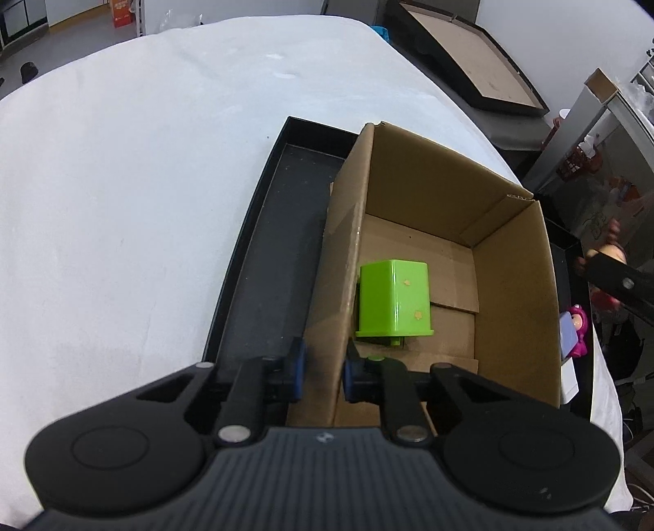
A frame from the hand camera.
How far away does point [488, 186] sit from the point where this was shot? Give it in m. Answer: 0.193 m
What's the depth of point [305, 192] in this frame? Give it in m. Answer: 0.262 m
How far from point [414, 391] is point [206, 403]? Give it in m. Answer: 0.061 m
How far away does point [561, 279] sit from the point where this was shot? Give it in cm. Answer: 31.0 cm
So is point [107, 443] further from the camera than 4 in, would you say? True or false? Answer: false
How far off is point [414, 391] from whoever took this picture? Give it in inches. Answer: 3.1 in
